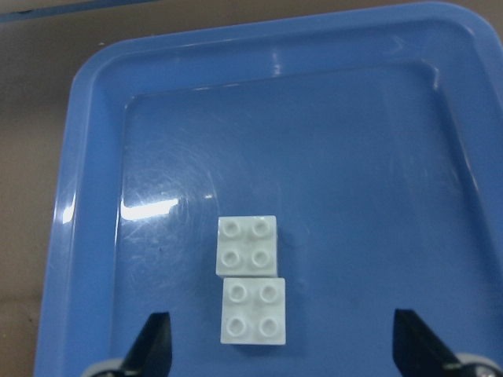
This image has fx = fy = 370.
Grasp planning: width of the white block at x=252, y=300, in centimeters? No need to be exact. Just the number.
3

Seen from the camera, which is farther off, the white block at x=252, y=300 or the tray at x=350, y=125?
tray

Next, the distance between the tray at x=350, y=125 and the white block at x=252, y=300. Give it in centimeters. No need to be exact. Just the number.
13

